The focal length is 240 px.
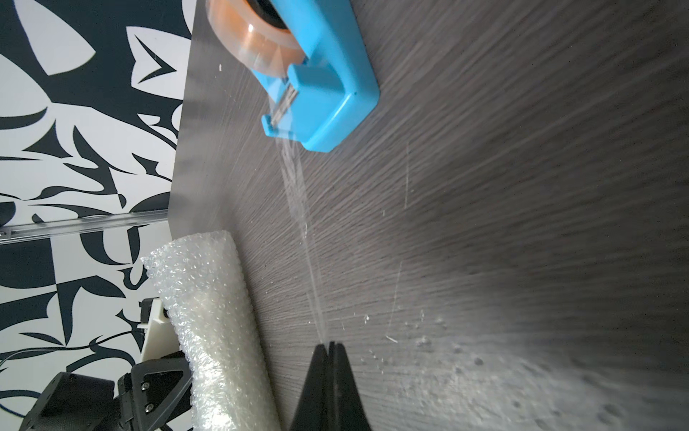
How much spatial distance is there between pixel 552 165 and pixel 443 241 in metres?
0.044

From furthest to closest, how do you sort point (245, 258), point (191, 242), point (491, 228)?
point (245, 258) → point (191, 242) → point (491, 228)

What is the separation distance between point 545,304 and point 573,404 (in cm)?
3.0

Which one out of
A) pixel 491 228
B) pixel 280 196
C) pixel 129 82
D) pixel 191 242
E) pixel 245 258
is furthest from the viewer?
pixel 129 82

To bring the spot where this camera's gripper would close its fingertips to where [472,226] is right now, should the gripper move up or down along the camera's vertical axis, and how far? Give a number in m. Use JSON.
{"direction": "up", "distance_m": 0.047}

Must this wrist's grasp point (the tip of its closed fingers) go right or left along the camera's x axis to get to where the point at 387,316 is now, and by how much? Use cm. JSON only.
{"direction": "right", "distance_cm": 2.9}

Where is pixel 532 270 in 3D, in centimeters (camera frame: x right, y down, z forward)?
(6.7, 1.7, 8.1)

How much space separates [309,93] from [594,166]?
0.320ft

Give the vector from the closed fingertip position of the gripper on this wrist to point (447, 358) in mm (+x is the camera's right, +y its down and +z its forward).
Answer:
(51, 10, 15)

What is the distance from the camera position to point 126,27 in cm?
33.5

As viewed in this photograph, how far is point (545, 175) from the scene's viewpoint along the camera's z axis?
7.5 centimetres

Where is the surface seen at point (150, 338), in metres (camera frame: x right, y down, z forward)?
(-0.237, 0.146, 0.311)

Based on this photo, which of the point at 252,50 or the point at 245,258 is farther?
the point at 245,258

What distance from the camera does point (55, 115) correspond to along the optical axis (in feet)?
1.371

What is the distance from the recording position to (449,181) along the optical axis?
3.88 inches

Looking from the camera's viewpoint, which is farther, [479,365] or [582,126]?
[479,365]

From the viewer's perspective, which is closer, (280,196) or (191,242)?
(280,196)

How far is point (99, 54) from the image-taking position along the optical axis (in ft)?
1.162

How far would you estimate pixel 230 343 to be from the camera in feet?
0.831

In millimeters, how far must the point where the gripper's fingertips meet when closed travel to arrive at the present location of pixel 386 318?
50

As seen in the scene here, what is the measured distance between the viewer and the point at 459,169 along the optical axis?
9.5cm

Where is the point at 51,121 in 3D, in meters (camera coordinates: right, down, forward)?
(-0.502, -0.158, 0.426)

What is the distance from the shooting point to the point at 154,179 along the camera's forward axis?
2.227 ft

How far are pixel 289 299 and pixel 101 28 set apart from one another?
16.76 inches

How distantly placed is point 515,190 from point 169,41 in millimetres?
487

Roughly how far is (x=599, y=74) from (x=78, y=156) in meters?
0.771

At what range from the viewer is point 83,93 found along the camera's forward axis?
39.9cm
